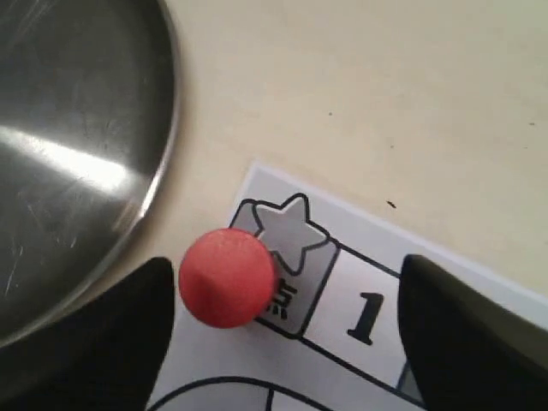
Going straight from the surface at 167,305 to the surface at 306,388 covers 10.5 centimetres.
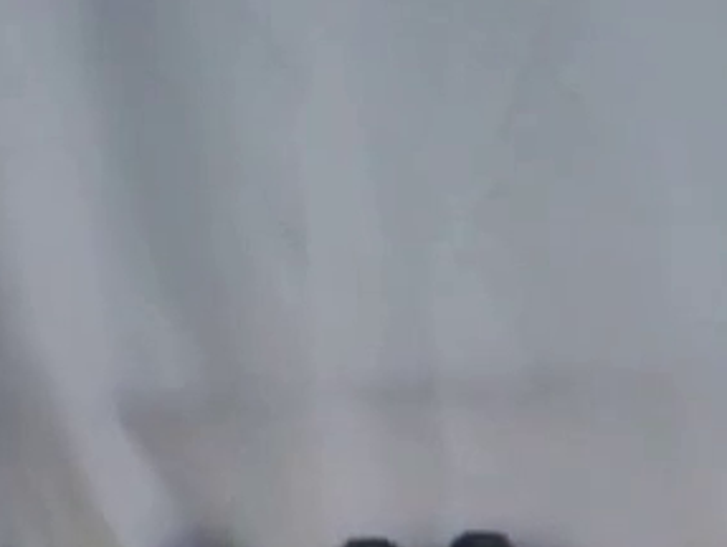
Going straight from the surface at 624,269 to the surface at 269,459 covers 24.2 centimetres.
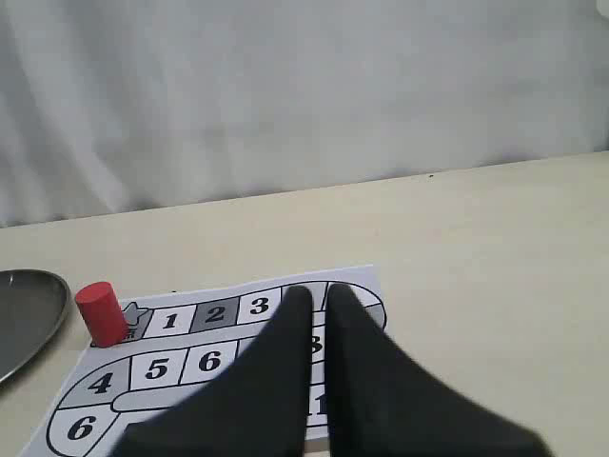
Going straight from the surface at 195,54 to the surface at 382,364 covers 64.4 centimetres.
